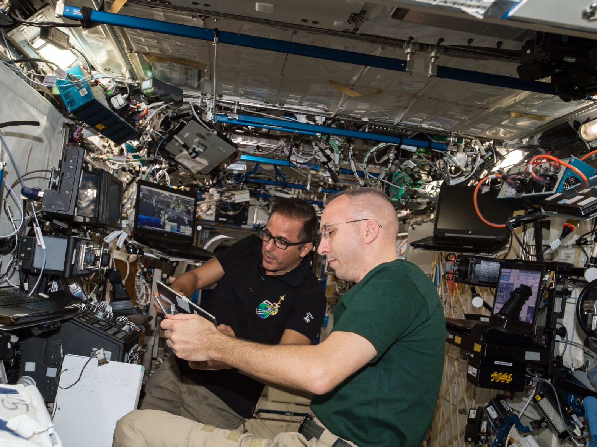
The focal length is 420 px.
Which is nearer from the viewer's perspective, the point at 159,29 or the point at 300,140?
the point at 159,29

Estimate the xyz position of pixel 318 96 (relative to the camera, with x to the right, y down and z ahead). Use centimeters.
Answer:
(17, -105, 353)

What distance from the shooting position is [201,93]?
3.78 metres

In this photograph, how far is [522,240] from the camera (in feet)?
13.5

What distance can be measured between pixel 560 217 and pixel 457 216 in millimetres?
958

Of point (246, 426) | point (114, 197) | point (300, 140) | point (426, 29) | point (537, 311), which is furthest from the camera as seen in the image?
point (246, 426)

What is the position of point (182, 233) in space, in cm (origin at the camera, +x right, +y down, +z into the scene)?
(-122, 11, 443)

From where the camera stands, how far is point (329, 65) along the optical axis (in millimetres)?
2994

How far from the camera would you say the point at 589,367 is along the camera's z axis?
319 centimetres

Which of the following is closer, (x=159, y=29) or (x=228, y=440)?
(x=228, y=440)

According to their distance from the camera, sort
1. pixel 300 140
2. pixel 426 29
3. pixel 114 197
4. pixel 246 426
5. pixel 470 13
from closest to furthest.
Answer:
pixel 470 13, pixel 426 29, pixel 114 197, pixel 300 140, pixel 246 426

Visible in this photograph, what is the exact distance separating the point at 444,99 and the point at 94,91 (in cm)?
271

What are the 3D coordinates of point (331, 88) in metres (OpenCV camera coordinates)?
(0.26, -1.06, 3.33)

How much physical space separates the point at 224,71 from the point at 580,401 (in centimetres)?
362

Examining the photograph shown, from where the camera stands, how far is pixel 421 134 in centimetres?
423

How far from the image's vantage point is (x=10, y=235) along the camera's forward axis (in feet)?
9.02

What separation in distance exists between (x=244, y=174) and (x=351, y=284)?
9.49 feet

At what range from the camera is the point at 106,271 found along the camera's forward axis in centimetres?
422

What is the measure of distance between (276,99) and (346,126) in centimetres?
78

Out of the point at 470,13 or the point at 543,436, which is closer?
the point at 470,13

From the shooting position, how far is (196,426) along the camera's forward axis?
1652 millimetres

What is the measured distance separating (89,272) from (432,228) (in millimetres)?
4499

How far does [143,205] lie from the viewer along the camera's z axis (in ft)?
13.0
